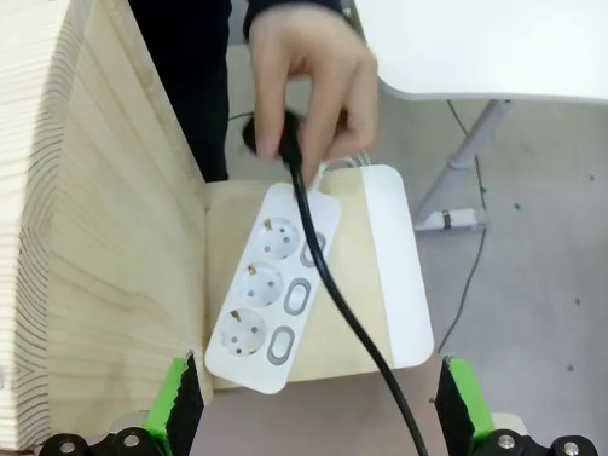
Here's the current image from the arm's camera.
Query: Is the power strip near column 273, row 289 nearer than 30 in to the camera or not? Yes or no?
Result: Yes.
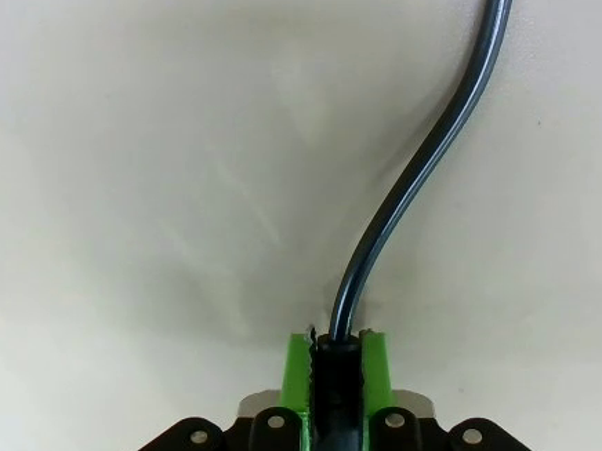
Query: Is the surface at column 410, row 14 nearer than 2 in to the camera or not? Yes or no?
Result: No.
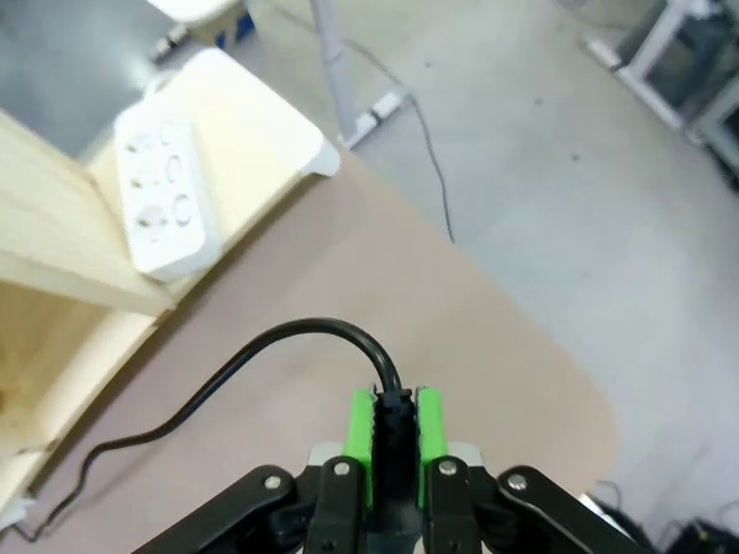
Query: Is the surface at column 257, row 431 nearer than 8 in to the camera or not? Yes or no?
Result: No.
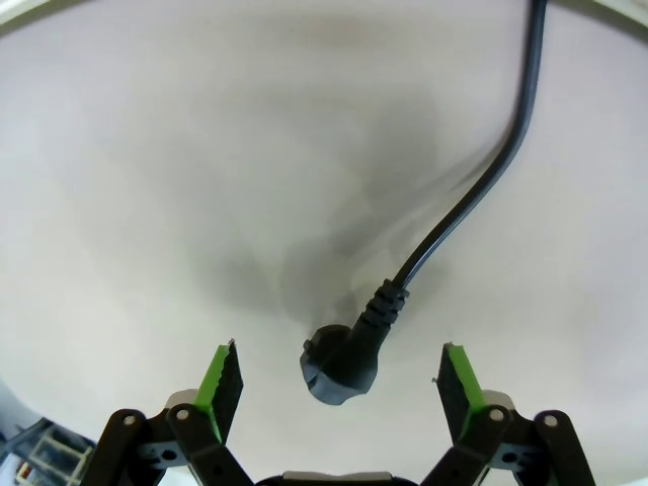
Query: Is the chunky angled plug near column 341, row 368 nearer than 10 in to the camera or not? Yes or no?
Result: Yes.
